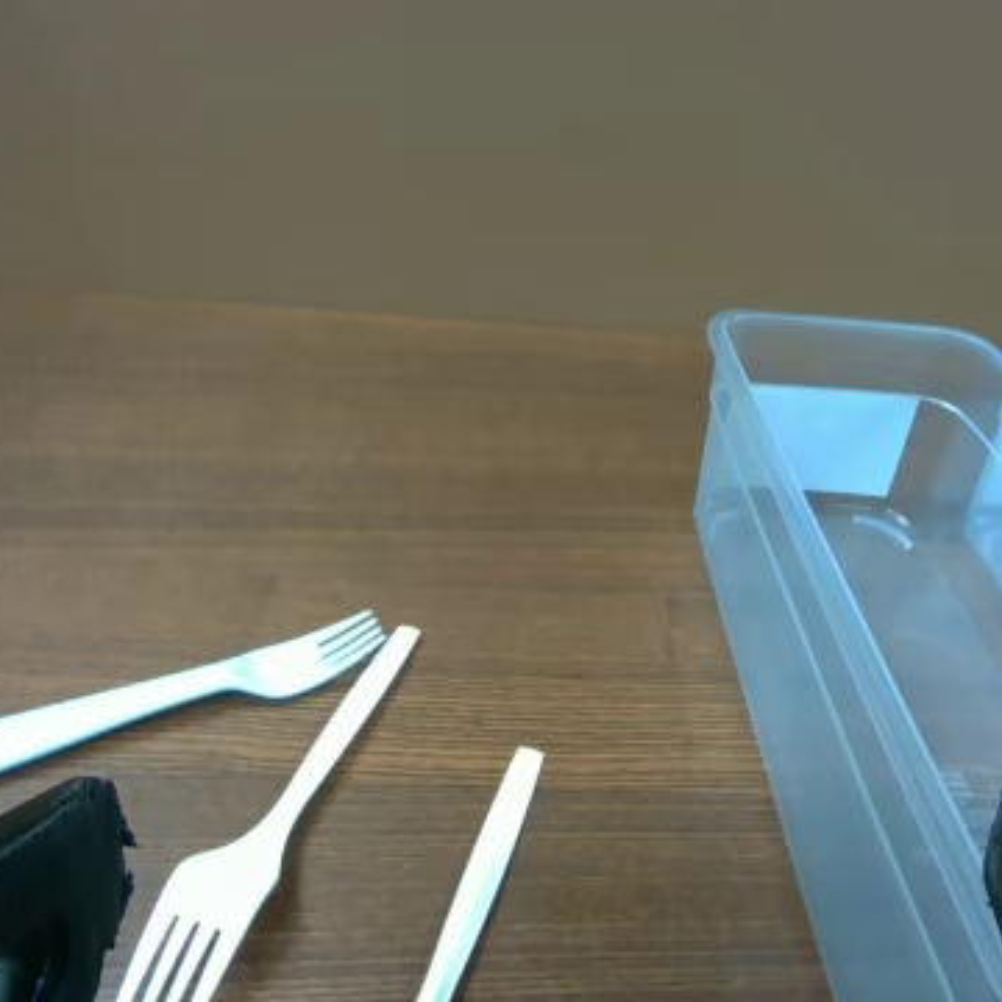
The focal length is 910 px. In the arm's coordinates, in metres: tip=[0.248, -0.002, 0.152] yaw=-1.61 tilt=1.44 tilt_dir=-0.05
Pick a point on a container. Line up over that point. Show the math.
Container: at (995, 616)
Spot straight below the gripper: below the picture
Gap right in the picture ≈ 0.211 m
Gap up in the picture ≈ 0.245 m
Picture right, in the arm's axes = (cos(yaw), sin(yaw)) = (cos(-1.61), sin(-1.61)) = (-0.039, -0.999)
Picture up, in the arm's axes = (-sin(yaw), cos(yaw)) = (0.999, -0.039)
Move = gap right · picture right + gap up · picture up = 0.211 · (-0.039, -0.999) + 0.245 · (0.999, -0.039) = (0.237, -0.220) m
Goal = tip + move = (0.248, -0.002) + (0.237, -0.220) = (0.485, -0.222) m
Distance to move = √(0.237² + (-0.220)²) = 0.323 m
Lined up to begin with (within 0.02 m)? 0.323 ≥ 0.02, so no
